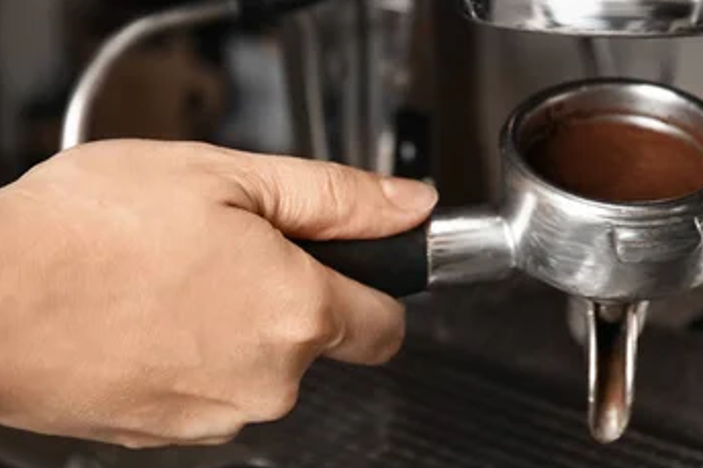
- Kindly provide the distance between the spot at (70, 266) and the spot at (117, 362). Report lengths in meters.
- about 0.031 meters
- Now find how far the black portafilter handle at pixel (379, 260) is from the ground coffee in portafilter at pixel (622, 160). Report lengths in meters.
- about 0.077 meters
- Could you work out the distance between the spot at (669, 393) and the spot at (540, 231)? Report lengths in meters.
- about 0.180 meters
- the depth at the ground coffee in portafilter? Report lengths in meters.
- about 0.707 meters
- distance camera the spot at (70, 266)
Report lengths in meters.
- about 0.665 meters
